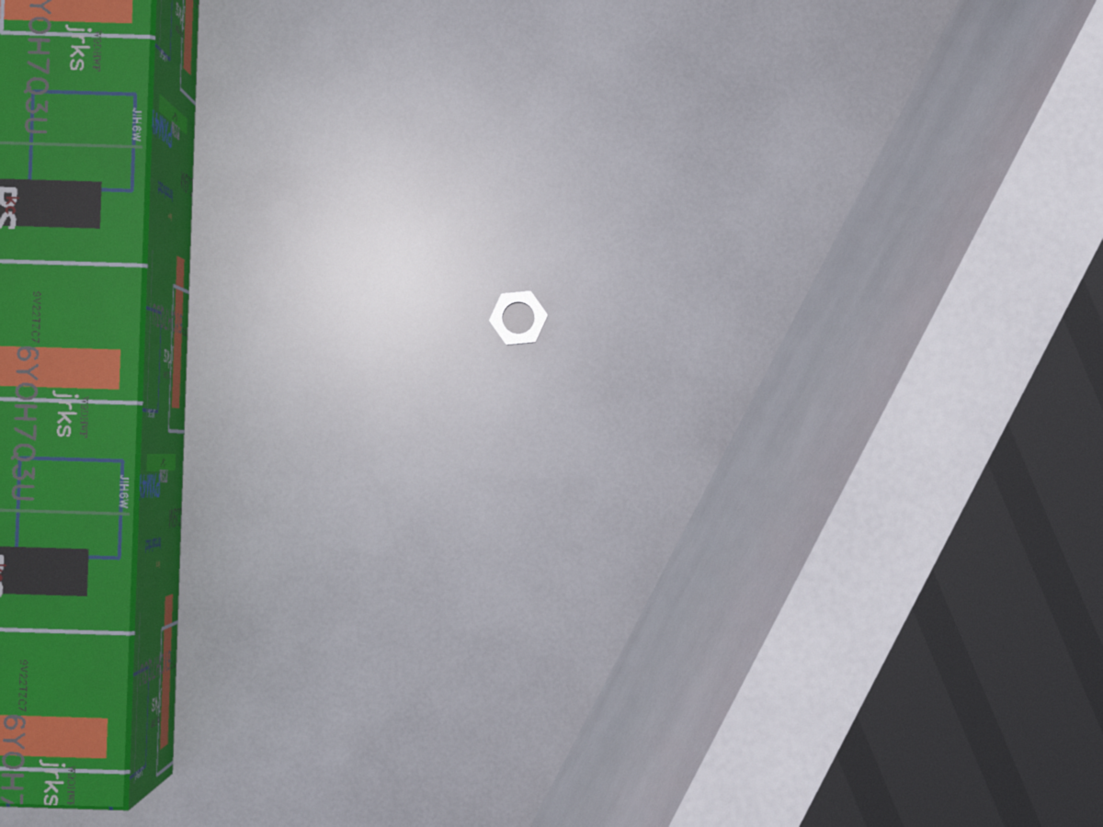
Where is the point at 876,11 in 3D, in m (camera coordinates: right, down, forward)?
(0.063, -0.078, 0.373)

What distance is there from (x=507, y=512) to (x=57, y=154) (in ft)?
0.354

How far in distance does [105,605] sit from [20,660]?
1.7 cm

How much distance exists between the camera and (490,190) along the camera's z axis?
372 mm

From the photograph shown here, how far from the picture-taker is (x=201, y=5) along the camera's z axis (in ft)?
1.225

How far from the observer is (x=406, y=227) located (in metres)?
0.372

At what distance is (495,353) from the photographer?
372 mm

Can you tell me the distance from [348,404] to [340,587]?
3.6 cm

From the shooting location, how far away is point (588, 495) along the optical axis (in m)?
0.371

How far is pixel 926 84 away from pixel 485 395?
102 mm

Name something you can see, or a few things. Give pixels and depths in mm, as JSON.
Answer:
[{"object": "nut", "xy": [511, 300], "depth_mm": 367}]

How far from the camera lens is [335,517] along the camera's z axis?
37.1 cm

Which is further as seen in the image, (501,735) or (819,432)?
(501,735)

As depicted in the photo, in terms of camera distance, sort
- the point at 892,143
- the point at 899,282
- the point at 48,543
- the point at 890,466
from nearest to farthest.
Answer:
1. the point at 890,466
2. the point at 899,282
3. the point at 48,543
4. the point at 892,143

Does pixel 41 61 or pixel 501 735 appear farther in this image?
pixel 501 735

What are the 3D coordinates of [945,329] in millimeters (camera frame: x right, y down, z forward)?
(42, -9, 205)

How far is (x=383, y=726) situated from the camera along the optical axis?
370 millimetres

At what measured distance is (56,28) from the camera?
33.3cm
